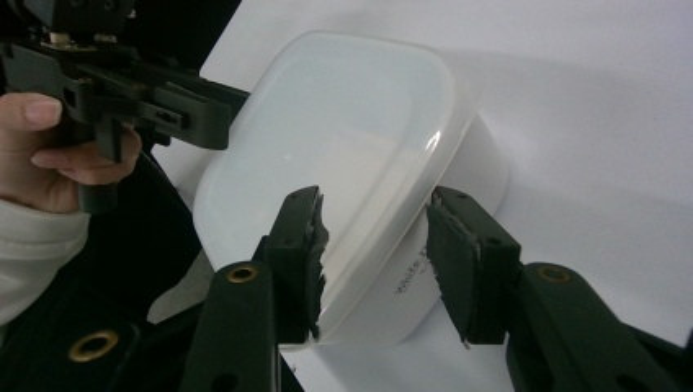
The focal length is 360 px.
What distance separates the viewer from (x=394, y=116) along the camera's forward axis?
122 millimetres

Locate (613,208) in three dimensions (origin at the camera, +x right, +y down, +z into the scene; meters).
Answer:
(0.093, 0.004, 0.123)

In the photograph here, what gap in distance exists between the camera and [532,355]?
0.066 m

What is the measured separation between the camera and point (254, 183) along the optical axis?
0.518ft

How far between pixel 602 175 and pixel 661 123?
2.5 centimetres

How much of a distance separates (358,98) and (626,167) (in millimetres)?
99

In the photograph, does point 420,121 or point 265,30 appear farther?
point 265,30

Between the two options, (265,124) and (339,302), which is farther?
(265,124)

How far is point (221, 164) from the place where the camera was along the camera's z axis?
0.183m

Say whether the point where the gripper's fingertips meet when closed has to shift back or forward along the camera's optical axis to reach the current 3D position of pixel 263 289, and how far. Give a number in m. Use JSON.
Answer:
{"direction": "back", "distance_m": 0.049}

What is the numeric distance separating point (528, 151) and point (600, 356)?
0.115 meters

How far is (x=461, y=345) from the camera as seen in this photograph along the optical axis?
0.139 m

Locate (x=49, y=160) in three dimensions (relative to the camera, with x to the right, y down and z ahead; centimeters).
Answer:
(-17.2, -2.0, 20.5)

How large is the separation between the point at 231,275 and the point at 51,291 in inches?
15.06

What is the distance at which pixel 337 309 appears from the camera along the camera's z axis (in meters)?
0.107

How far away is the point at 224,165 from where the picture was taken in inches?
7.10

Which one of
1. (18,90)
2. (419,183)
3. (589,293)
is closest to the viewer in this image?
(589,293)

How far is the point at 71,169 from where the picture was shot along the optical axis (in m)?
0.214

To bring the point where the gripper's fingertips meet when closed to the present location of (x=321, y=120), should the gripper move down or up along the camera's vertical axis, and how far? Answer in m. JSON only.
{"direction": "up", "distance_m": 0.037}

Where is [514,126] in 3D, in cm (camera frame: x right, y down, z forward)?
(7.5, -3.1, 15.7)

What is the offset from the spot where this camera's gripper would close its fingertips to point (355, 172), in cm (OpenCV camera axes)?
(-0.6, -1.4, 0.6)

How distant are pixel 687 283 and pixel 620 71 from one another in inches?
3.21

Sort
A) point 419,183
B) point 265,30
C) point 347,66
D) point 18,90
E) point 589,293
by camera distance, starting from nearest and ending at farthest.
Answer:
point 589,293
point 419,183
point 347,66
point 18,90
point 265,30

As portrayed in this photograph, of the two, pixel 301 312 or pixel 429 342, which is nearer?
pixel 301 312

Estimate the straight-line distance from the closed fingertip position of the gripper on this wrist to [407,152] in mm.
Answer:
23

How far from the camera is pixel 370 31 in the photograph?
0.252m
